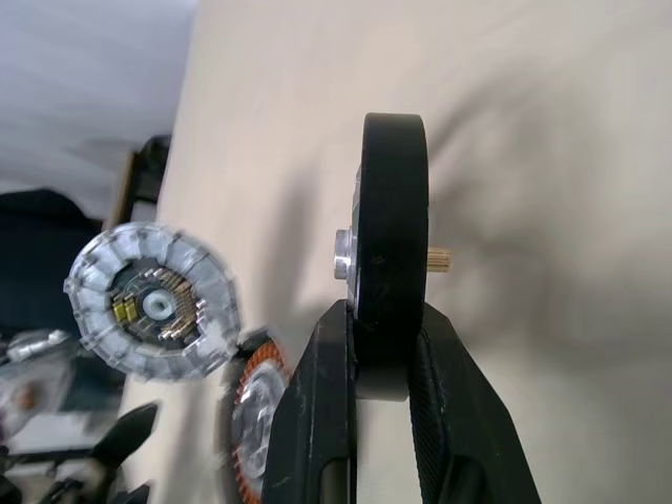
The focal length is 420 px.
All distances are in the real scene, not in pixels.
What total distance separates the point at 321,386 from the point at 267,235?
204mm

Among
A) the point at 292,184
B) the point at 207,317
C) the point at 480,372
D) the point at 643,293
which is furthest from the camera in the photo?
the point at 292,184

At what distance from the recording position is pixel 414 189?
7.9 centimetres

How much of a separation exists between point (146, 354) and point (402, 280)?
17.0 centimetres

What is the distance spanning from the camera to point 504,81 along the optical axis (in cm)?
13.8

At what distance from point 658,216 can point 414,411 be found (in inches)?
2.91

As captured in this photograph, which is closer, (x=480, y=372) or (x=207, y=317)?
(x=480, y=372)

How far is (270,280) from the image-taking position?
0.25 m

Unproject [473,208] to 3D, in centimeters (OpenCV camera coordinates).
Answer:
(4.7, -1.3, 13.8)

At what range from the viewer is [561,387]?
0.10 meters

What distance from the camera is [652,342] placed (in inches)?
3.55

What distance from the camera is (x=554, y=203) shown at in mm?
116

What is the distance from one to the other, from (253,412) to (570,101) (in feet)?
0.57

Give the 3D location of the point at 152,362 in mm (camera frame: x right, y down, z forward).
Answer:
(-89, 57, 203)

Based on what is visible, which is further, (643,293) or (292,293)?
(292,293)

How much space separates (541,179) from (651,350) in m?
0.05

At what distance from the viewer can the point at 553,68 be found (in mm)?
123

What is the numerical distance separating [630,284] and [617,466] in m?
0.04

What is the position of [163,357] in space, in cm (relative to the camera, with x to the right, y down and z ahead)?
(-8.3, 5.4, 20.2)

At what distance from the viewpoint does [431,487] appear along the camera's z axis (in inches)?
2.55

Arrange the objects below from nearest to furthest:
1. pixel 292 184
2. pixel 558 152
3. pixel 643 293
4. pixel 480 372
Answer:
1. pixel 480 372
2. pixel 643 293
3. pixel 558 152
4. pixel 292 184

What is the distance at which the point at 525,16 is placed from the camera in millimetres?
135

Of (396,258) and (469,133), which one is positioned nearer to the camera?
(396,258)
